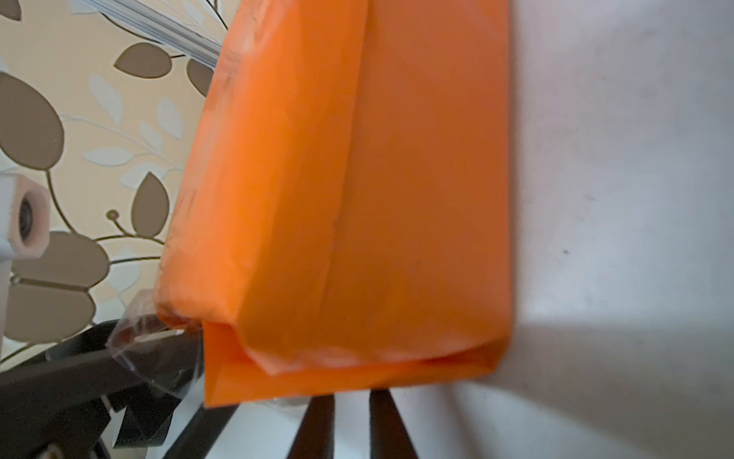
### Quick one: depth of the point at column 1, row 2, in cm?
48.2 cm

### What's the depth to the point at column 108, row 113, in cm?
55.7 cm

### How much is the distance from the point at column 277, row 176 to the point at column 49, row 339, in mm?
640 mm

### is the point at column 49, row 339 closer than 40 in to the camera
yes

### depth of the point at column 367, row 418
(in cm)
13.3 cm

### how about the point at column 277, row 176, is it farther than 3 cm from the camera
yes

